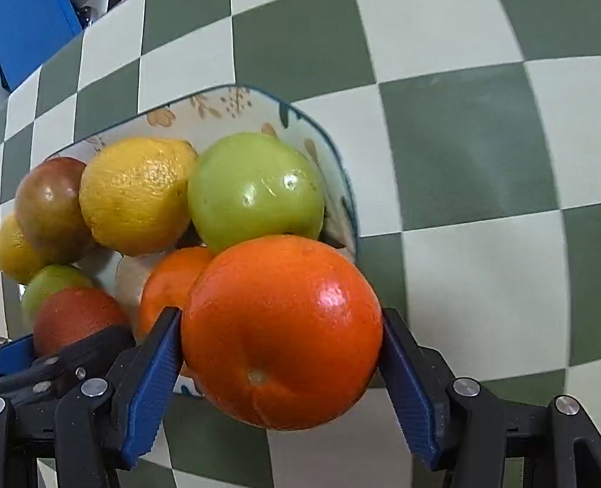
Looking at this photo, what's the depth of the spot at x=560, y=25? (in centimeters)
Roughly 13.3 cm from the viewpoint.
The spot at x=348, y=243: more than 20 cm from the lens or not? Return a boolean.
false
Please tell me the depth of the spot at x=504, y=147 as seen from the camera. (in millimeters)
That's 150 mm.
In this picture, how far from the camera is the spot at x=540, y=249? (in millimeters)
The depth is 144 mm.
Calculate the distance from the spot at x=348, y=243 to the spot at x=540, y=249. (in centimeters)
It comes to 9.2 cm.
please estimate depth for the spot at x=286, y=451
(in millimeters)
Maybe 187 mm.
